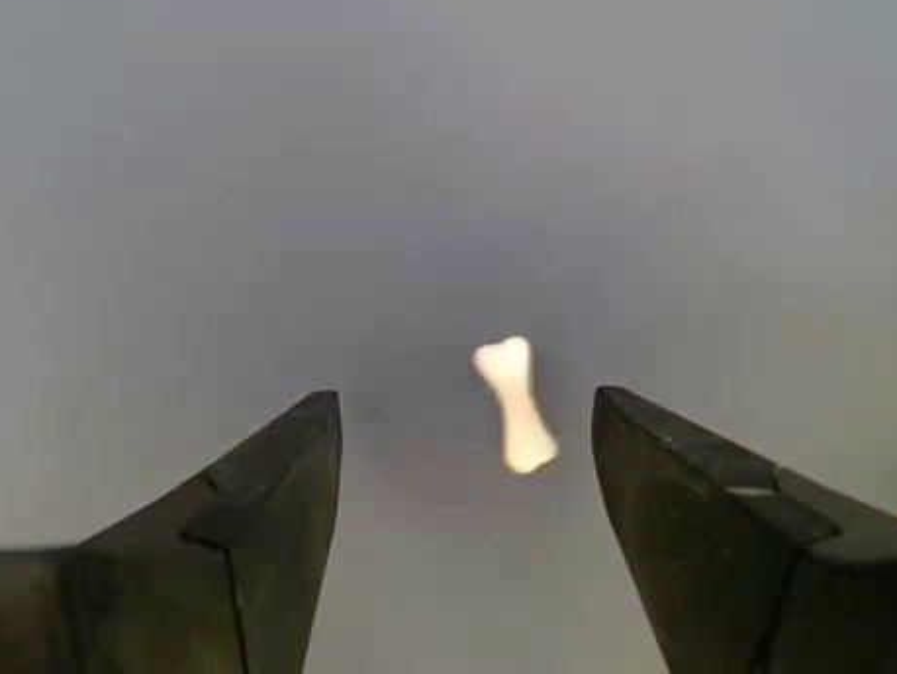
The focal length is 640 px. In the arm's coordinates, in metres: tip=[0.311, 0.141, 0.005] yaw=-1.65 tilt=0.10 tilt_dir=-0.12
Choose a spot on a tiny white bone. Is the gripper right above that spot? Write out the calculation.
Tiny white bone: pixel (514, 404)
Spot straight below the gripper: (459, 404)
Error right in the image ≈ 0.010 m
Error up in the image ≈ 0.000 m
Image right, in the arm's axes = (cos(yaw), sin(yaw)) = (cos(-1.65), sin(-1.65)) = (-0.079, -0.997)
Image up, in the arm's axes = (-sin(yaw), cos(yaw)) = (0.997, -0.079)
Move = error right · image right + error up · image up = 0.010 · (-0.079, -0.997) + 0.000 · (0.997, -0.079) = (-0.001, -0.010) m
Goal = tip + move = (0.311, 0.141) + (-0.001, -0.010) = (0.310, 0.131) m
Length of the move = √((-0.001)² + (-0.010)²) = 0.010 m
Lined up (within 0.02 m)? 0.010 < 0.02, so yes
